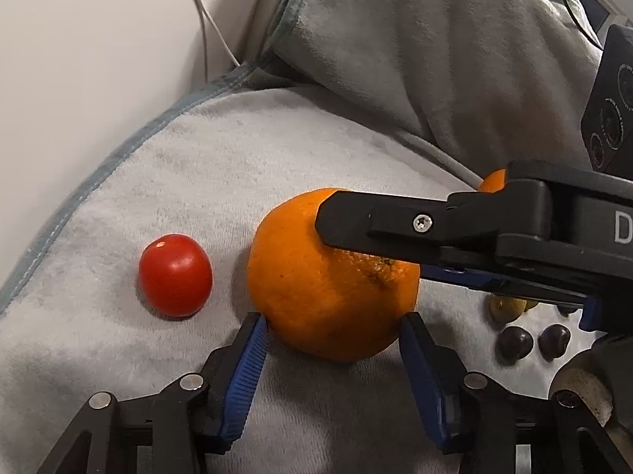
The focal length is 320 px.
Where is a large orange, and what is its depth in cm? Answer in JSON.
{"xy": [335, 305], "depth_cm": 10.8}
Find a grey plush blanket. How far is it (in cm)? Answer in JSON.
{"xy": [417, 68], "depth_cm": 24.5}
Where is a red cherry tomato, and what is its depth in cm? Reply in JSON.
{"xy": [175, 269], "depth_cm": 11.1}
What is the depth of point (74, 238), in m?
0.12
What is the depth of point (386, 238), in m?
0.09
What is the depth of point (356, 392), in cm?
12.9
